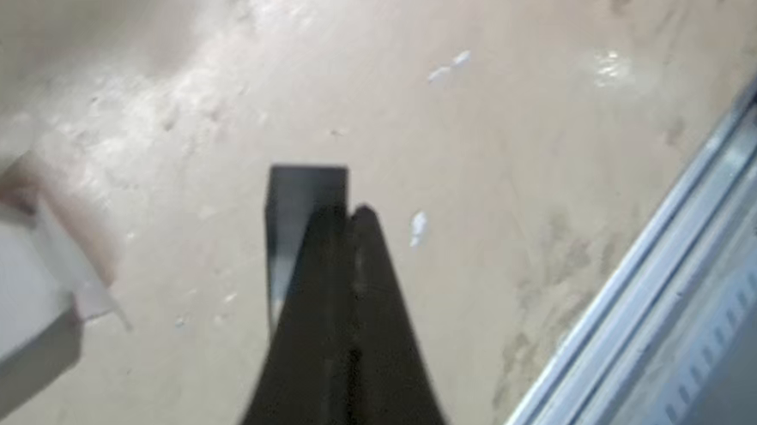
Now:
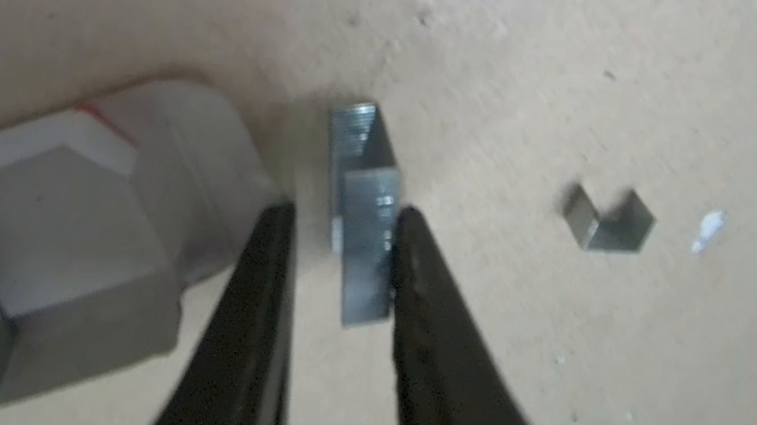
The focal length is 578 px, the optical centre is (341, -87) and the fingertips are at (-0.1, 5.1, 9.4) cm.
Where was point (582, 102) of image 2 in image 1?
[322, 153]
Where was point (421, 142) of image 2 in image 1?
[222, 203]
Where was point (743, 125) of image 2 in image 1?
[422, 150]
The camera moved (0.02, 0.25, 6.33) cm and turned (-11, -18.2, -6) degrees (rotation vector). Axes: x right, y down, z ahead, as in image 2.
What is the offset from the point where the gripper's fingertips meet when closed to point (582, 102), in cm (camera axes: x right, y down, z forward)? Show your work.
Match in image 1: (322, 153)
Lens distortion: small
Without the rotation = (322, 153) rotated by (11, 18.2, 6) degrees = (487, 43)
Shift in x = 487 - 582 = -95 px
Pixels from centre = 487 - 341 = 146 px
Depth = (focal length * move right - pixels from centre * move ahead) / shift = (578 * 0.02 - 146 * 6.33) / (-95) = (11.56 - 924.18) / (-95) = -912.62 / (-95) = 9.6 cm
Right of the camera = (x - centre x) * depth / focal length = (582 - 341) * 9.6 / 578 = 4.0 cm
Down from the camera = (y - centre y) * depth / focal length = (102 - (-87)) * 9.6 / 578 = 3.1 cm
Offset = (right, down, depth) - fingertips = (4.0, 3.1, 9.6) - (-0.1, 5.1, 9.4) = (4.1, -2.0, 0.2) cm
If I closed now, would that point be between the fingertips? no
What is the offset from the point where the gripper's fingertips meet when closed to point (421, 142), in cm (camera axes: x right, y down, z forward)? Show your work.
Match in image 1: (222, 203)
Lens distortion: small, but non-square pixels can throw off triangulation
Estimated depth ≈ 9.4 cm
Right of the camera ≈ 1.3 cm
Down from the camera ≈ 3.5 cm
Offset = (right, down, depth) - fingertips = (1.3, 3.5, 9.4) - (-0.1, 5.1, 9.4) = (1.4, -1.6, 0.0) cm
If I closed now, would that point be between the fingertips? maybe
